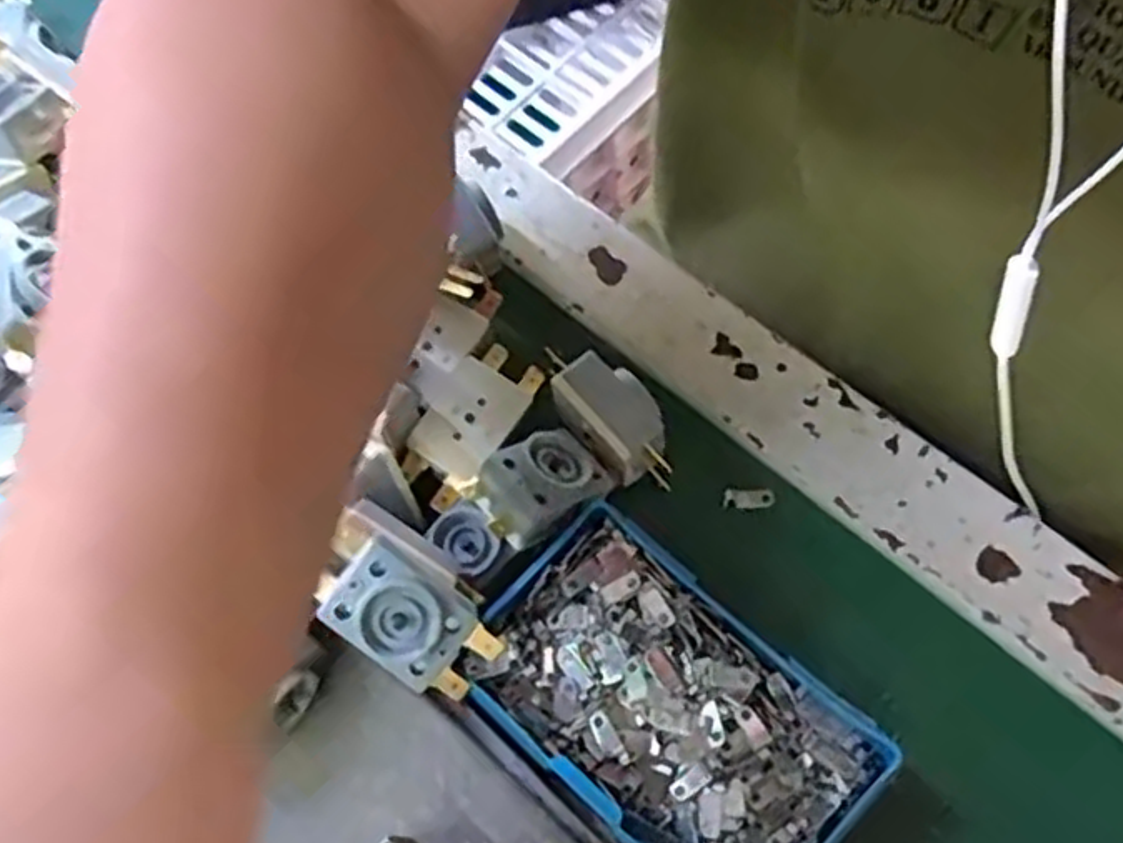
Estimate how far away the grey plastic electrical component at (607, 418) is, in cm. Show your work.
Edge pixels: (564, 366), (652, 469)
Actual span ≈ 4.5 cm
Span in the image = sqrt((652 - 564)^2 + (469 - 366)^2) = 135 px
Focal length ≈ 990 px
Distance from the camera = focal length * actual span / span in the image = 990 * 4.5 / 135 = 33.0 cm
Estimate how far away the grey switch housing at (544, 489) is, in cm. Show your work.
Edge pixels: (487, 518), (588, 449)
Actual span ≈ 3.8 cm
Span in the image = sqrt((588 - 487)^2 + (518 - 449)^2) = 122 px
Distance from the camera = focal length * actual span / span in the image = 990 * 3.8 / 122 = 30.8 cm
